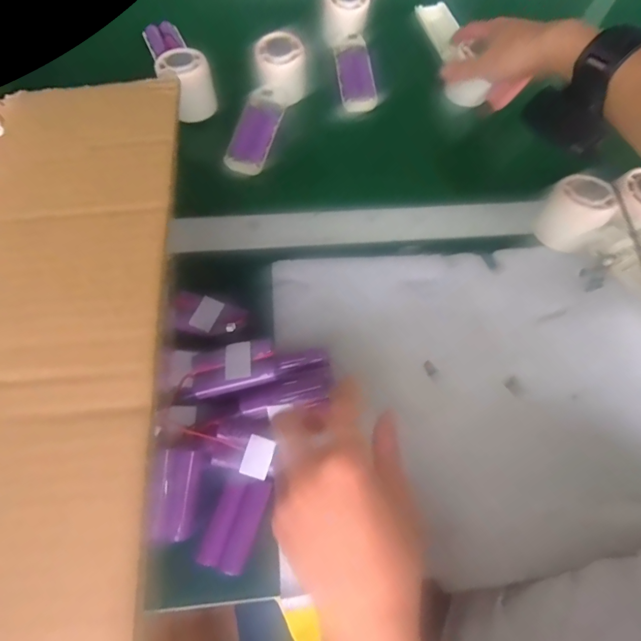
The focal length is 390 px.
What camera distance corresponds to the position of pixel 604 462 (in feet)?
1.049

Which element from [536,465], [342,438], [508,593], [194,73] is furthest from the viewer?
[194,73]

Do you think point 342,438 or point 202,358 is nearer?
point 342,438

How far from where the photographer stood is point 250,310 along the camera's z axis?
0.353 m

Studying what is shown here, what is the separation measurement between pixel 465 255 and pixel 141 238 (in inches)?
12.03

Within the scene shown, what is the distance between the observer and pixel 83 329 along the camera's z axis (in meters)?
0.174

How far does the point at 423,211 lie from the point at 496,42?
164 mm

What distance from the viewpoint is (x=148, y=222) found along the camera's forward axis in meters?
0.200

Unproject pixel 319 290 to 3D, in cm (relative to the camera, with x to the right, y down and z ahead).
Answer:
(-0.1, -2.8, 36.5)

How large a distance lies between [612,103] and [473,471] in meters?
0.311

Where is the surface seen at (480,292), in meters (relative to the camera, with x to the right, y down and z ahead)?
(0.155, -0.027, 0.378)

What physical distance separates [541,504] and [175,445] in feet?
0.932

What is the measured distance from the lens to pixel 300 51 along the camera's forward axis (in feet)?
1.433

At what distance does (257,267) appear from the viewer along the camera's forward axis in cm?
37.6

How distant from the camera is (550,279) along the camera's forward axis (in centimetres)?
38.1

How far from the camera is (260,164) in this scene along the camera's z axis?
0.428 meters

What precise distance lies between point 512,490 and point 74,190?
1.184ft

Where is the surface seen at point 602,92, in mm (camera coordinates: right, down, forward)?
(228, -185, 316)

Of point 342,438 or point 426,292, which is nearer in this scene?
point 342,438

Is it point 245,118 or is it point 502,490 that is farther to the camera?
point 245,118

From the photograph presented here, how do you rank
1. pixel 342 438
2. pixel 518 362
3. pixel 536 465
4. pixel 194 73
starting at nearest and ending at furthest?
pixel 342 438
pixel 536 465
pixel 518 362
pixel 194 73

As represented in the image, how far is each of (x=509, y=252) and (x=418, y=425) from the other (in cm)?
20.2

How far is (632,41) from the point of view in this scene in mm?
302
